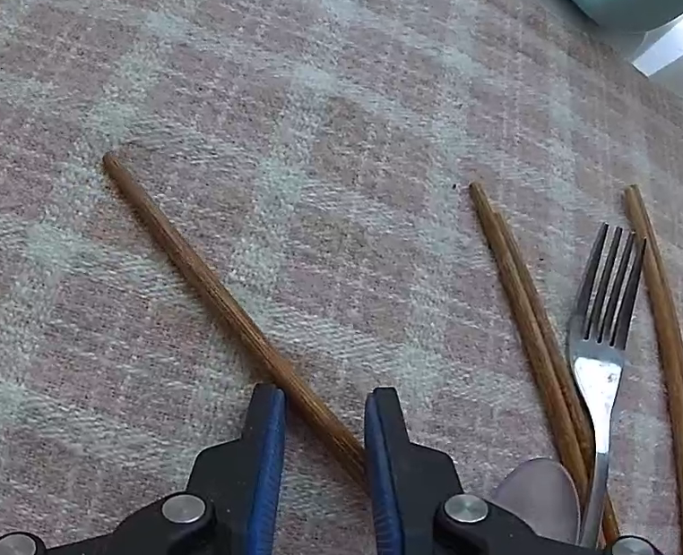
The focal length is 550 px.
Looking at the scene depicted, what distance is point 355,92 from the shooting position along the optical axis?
16.7 cm

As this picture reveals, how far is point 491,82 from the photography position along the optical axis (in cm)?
19.3

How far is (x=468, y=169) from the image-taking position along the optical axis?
0.174 metres

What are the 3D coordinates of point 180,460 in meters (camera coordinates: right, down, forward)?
(-0.036, 0.041, 0.116)

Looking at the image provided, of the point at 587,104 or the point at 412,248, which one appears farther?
the point at 587,104

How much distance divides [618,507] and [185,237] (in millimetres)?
158

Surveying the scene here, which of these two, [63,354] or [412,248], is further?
[412,248]

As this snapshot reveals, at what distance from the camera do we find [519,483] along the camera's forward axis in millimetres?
143

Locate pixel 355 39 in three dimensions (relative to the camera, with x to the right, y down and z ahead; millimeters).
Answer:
(5, -80, 174)

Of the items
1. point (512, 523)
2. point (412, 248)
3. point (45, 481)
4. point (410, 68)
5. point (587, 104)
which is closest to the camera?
point (512, 523)

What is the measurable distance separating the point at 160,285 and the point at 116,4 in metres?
0.093

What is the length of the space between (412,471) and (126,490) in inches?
2.47

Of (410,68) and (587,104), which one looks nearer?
(410,68)

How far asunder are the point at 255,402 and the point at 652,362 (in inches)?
5.95

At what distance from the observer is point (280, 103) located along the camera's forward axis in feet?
0.508

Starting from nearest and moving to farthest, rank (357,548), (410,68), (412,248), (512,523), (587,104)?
(512,523)
(357,548)
(412,248)
(410,68)
(587,104)

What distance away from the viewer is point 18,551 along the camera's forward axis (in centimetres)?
6.0

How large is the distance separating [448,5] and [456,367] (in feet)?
0.474

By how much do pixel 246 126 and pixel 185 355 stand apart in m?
0.066

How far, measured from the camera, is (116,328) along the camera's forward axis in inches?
4.69

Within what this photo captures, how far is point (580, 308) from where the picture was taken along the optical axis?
0.554 ft

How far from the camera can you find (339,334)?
0.457 ft

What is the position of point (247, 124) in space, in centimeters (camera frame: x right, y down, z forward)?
(-2.6, -4.3, 14.9)
